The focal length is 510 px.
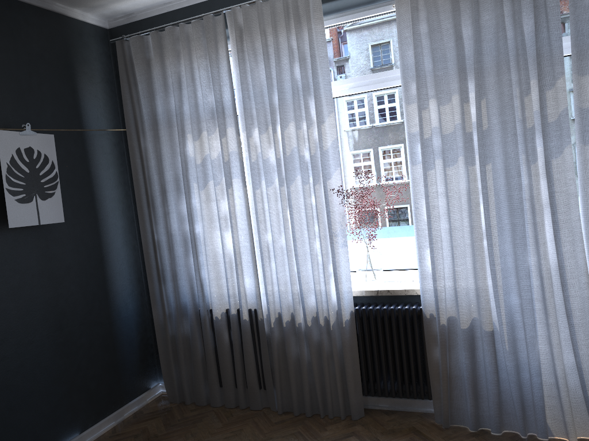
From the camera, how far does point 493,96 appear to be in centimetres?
282

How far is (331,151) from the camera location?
3.21 meters

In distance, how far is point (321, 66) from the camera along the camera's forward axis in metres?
3.17

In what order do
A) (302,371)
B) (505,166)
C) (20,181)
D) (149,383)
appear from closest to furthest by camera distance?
1. (505,166)
2. (20,181)
3. (302,371)
4. (149,383)

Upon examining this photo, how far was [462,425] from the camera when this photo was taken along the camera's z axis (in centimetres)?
312

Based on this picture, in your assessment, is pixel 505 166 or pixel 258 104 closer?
pixel 505 166

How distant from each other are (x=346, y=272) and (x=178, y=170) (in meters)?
1.44

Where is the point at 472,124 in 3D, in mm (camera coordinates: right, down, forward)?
(1005, -590, 2878)

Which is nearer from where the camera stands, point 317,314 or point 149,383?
point 317,314

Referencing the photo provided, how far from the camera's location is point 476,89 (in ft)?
9.21

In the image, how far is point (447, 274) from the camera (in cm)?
304

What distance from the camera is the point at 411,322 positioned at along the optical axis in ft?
10.6

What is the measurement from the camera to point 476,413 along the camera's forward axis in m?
3.04

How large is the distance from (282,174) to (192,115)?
0.81 m

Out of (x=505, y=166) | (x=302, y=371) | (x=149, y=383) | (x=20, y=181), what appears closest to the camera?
(x=505, y=166)

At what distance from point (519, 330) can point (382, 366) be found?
34.1 inches

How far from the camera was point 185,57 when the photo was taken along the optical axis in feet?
11.5

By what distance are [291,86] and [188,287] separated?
1.62 meters

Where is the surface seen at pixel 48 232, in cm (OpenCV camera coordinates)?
(-160, 2, 333)

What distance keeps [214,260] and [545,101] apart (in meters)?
2.31

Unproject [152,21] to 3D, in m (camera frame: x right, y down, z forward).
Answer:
(-1.06, -1.55, 3.80)

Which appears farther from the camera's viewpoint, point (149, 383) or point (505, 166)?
point (149, 383)

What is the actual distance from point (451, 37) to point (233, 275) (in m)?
2.08
